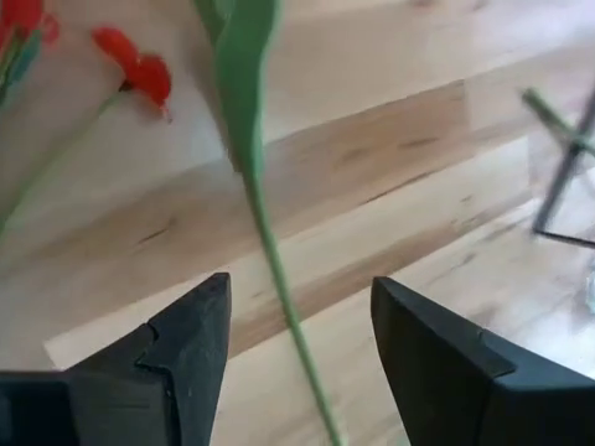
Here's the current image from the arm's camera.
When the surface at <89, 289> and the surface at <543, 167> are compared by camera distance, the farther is the surface at <543, 167>.
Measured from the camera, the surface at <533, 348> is 12.2 in away.
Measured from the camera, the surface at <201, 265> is 6.6 in away.
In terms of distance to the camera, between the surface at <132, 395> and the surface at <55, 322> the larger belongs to the surface at <55, 322>.
